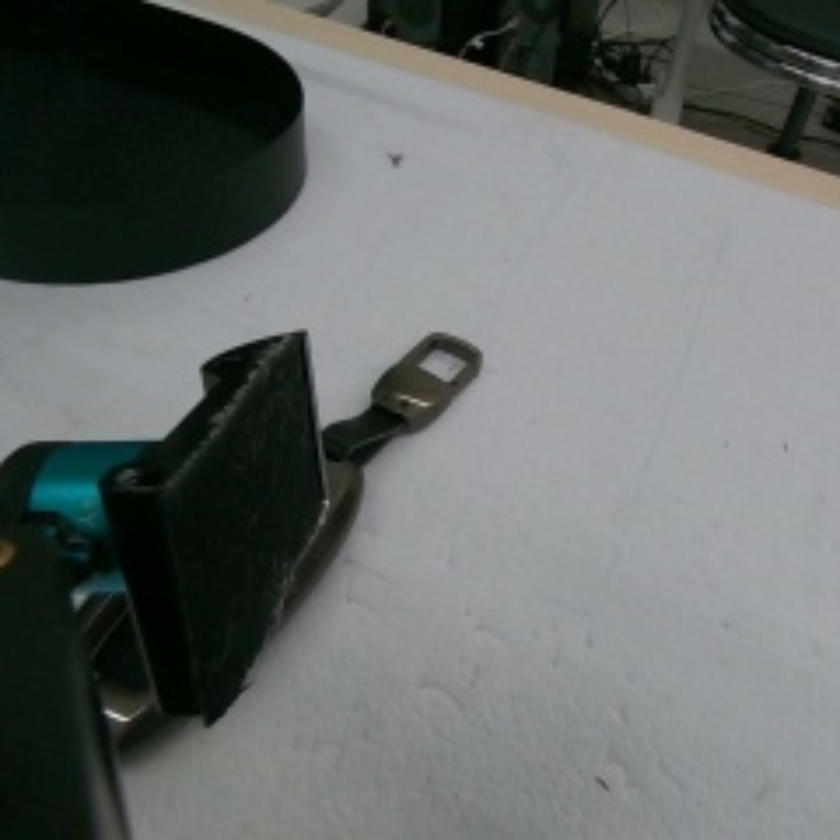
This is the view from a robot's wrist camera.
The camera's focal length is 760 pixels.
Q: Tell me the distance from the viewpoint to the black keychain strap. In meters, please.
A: The black keychain strap is at a depth of 0.236 metres.
